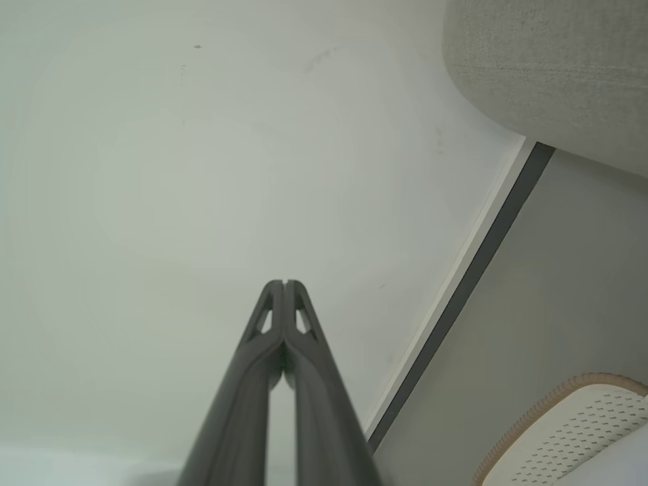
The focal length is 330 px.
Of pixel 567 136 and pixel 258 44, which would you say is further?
pixel 258 44

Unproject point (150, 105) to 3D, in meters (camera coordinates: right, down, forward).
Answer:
(-0.251, -0.200, 0.467)

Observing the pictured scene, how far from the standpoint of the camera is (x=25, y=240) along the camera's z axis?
1.695 ft

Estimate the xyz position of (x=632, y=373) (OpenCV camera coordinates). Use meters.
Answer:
(0.387, 0.163, 0.420)

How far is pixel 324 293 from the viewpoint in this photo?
649mm

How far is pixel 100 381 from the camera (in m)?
0.67

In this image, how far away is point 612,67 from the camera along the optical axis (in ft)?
0.63

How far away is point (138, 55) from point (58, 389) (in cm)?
73.0

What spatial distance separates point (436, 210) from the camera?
2.003ft

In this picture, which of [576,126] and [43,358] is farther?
[43,358]

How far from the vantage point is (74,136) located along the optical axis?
0.47m

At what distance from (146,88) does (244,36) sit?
0.507 feet

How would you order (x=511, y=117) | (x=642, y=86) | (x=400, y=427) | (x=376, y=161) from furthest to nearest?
(x=400, y=427)
(x=376, y=161)
(x=511, y=117)
(x=642, y=86)

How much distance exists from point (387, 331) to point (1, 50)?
0.80 metres

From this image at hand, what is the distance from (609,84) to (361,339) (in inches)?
23.68

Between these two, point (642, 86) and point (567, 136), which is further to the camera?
point (567, 136)

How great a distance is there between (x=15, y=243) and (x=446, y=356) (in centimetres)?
89.6

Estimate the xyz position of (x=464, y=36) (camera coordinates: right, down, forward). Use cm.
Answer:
(12.5, -18.5, 31.8)

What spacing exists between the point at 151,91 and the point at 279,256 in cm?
32.3

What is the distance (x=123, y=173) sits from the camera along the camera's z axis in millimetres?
498

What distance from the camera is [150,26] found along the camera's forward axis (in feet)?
1.40

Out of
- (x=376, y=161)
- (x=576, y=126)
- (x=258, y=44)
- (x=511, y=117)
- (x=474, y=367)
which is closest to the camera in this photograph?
(x=576, y=126)

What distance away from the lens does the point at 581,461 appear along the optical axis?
0.36 m
